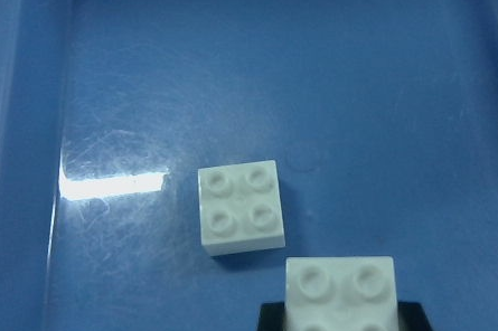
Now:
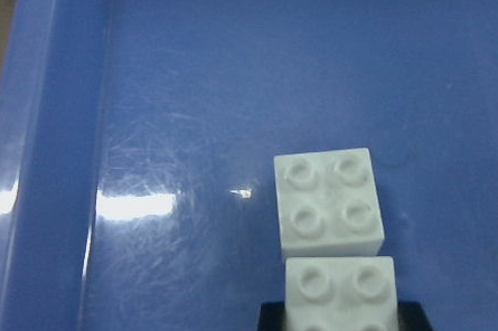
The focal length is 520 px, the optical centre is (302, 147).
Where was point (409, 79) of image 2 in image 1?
[320, 95]
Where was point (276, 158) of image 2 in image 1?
[200, 170]
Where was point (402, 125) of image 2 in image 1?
[312, 135]
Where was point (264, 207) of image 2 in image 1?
[194, 209]
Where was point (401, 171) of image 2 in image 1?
[309, 175]
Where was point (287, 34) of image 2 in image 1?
[218, 56]
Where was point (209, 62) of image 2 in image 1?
[151, 83]
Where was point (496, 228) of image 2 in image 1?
[384, 221]
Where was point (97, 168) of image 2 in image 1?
[57, 179]
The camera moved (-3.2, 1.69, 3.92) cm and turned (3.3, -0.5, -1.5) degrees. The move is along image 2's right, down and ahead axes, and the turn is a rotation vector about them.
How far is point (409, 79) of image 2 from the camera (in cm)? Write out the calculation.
Match in image 1: (320, 95)
Lens distortion: small
With the camera's turn undone = (320, 95) rotated by (-3.3, 0.5, 1.5) degrees = (325, 126)
Parallax in x = 325 - 409 = -84 px
Pixels from centre = 325 - 302 = 23 px
Depth = (focal length × move right - pixels from centre × move ahead) / parallax = (520 × (-3.2) - 23 × 3.92) / (-84) = (-1664 - 90.16) / (-84) = -1754.16 / (-84) = 20.9 cm
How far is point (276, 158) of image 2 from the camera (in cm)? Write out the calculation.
Match in image 1: (200, 170)
Lens distortion: small
With the camera's turn undone = (200, 170) rotated by (-3.3, 0.5, 1.5) degrees = (203, 197)
Parallax in x = 203 - 276 = -73 px
Pixels from centre = 203 - 302 = -99 px
Depth = (focal length × move right - pixels from centre × move ahead) / parallax = (520 × (-3.2) - (-99) × 3.92) / (-73) = (-1664 - (-388.08)) / (-73) = -1275.92 / (-73) = 17.5 cm
